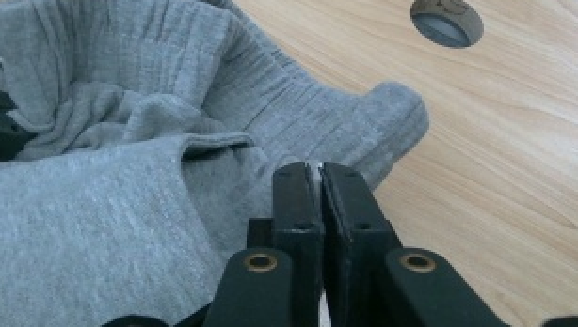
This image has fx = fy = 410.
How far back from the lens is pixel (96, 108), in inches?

6.8 in

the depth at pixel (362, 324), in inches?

3.0 in

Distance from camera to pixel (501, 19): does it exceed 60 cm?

nope

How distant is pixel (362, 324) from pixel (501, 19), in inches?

10.8 in

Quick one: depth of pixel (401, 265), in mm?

68 mm

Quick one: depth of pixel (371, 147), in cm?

15.6 cm

